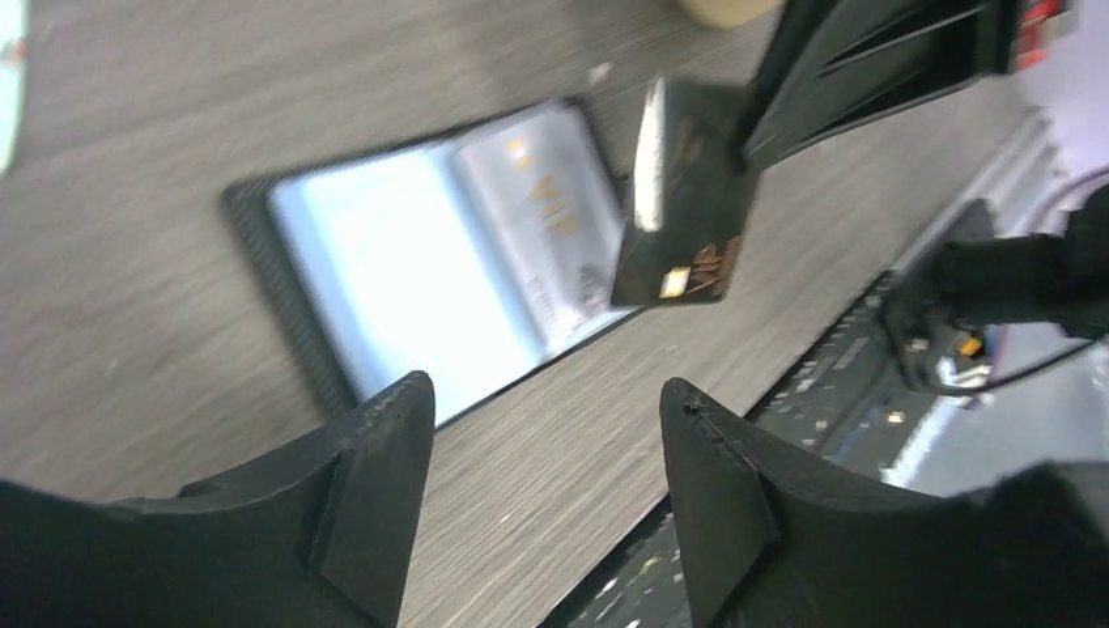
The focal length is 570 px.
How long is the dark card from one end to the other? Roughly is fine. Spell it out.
Eight centimetres
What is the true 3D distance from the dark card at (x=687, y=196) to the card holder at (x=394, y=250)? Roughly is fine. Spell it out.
Ten centimetres
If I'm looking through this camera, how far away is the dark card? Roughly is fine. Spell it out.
Twenty centimetres
